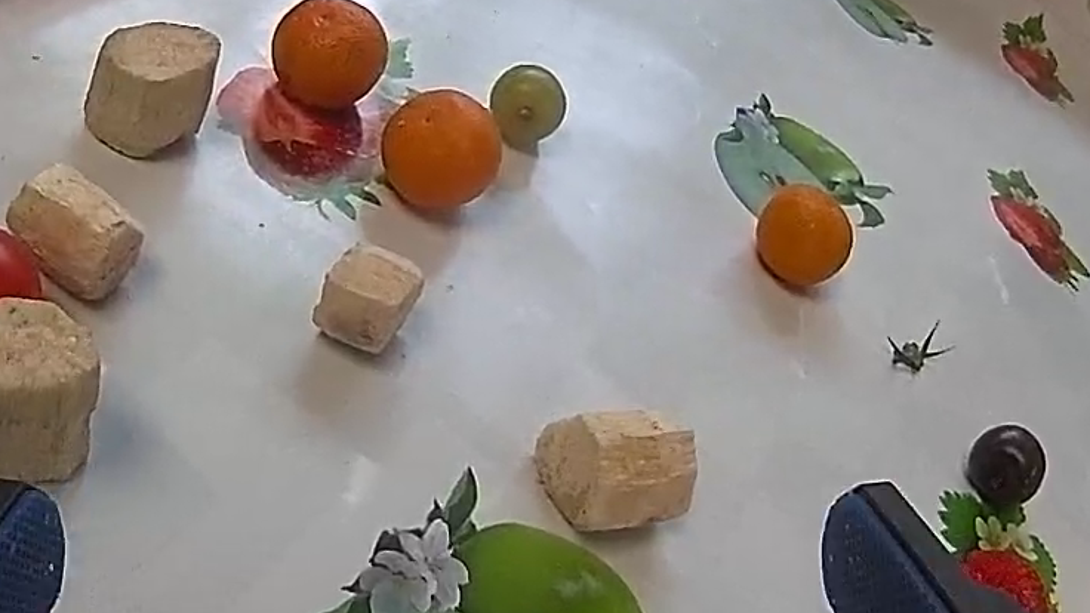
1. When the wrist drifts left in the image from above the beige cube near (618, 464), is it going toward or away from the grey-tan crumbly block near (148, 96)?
Toward.
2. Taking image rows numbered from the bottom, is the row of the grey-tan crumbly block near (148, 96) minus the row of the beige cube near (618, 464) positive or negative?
Positive.
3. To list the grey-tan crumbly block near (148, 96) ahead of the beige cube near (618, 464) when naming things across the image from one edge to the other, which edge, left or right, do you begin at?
Left.
